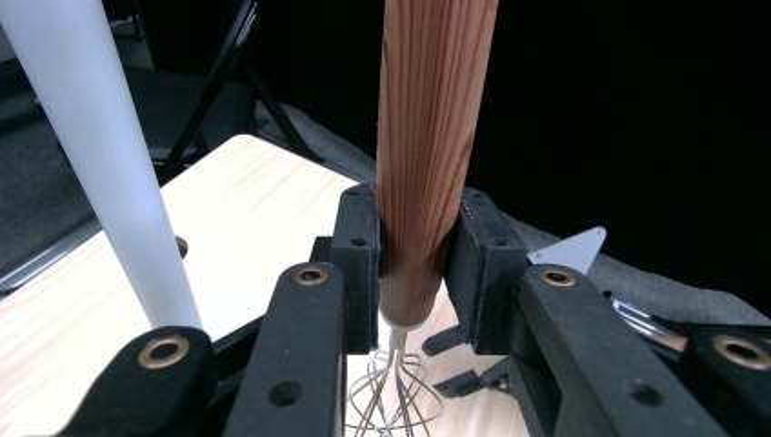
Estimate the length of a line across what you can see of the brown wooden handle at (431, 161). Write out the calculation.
Real span ≈ 2.0 cm
Endpoints: (376, 157), (468, 165)
Span in the image = sqrt((468 - 376)^2 + (165 - 157)^2) = 92 px
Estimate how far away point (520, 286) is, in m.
0.077
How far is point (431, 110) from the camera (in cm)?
7.5
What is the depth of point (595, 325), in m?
0.061
